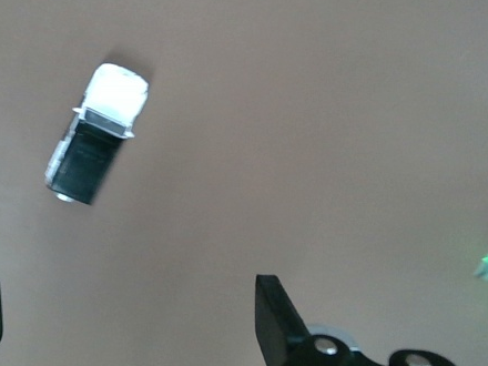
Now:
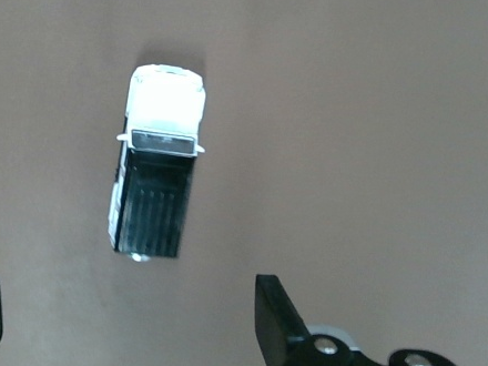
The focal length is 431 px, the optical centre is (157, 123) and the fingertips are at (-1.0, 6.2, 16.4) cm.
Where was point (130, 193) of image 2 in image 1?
[72, 150]
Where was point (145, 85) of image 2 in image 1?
[104, 79]
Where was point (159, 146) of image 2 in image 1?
[101, 124]
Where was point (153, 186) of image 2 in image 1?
[89, 150]
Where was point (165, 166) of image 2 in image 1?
[102, 140]
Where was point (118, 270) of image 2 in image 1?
[45, 203]
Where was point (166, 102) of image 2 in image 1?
[116, 95]
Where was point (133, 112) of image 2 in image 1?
[90, 94]
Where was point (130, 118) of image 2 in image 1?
[87, 97]
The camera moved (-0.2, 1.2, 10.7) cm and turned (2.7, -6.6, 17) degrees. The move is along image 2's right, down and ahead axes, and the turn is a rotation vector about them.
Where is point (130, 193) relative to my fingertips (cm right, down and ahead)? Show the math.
Same point in image 1: (72, 150)
Lens distortion: small
Without the rotation = (72, 150) rotated by (-2.7, 6.6, -17) degrees = (136, 186)
Parallax in y = 186 - 193 = -7 px, too small to triangulate
Estimated depth ≈ 27.5 cm
Right of the camera = (x - centre x) × depth / focal length = (130 - 157) × 27.5 / 431 = -1.7 cm
Down from the camera = (y - centre y) × depth / focal length = (193 - 123) × 27.5 / 431 = 4.5 cm
From the fingertips = (right, down, depth) - fingertips = (-1.7, 4.5, 27.5) - (-1.0, 6.2, 16.4) = (-0.7, -1.7, 11.1) cm
Between the fingers? no
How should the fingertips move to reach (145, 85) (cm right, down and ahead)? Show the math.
Same point in image 1: (104, 79)
Lens distortion: small
Without the rotation = (104, 79) rotated by (-2.7, 6.6, -17) degrees = (146, 109)
Parallax in y = 109 - 85 = 24 px
Pixels from centre = 109 - 123 = -14 px
Depth = (focal length × move down - pixels from centre × move ahead) / parallax = (431 × 1.2 - (-14) × 10.7) / 24 = (517.2 - (-149.8)) / 24 = 667 / 24 = 27.8 cm
Right of the camera = (x - centre x) × depth / focal length = (145 - 157) × 27.8 / 431 = -0.8 cm
Down from the camera = (y - centre y) × depth / focal length = (85 - 123) × 27.8 / 431 = -2.5 cm
From the fingertips = (right, down, depth) - fingertips = (-0.8, -2.5, 27.8) - (-1.0, 6.2, 16.4) = (0.2, -8.7, 11.4) cm
Between the fingers? no
